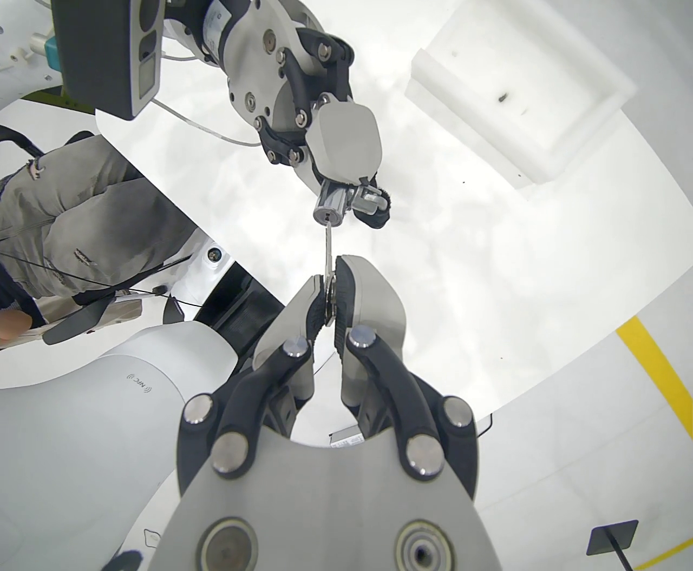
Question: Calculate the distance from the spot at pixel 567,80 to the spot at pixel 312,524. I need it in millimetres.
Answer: 532 millimetres

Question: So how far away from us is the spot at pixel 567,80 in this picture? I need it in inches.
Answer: 12.6 inches

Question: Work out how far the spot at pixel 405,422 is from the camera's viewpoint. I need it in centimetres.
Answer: 6.5 centimetres

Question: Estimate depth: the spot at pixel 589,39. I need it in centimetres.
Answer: 29.2 centimetres

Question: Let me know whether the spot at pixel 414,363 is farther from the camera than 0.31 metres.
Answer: yes

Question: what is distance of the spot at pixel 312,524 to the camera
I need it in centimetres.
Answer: 4.9 centimetres

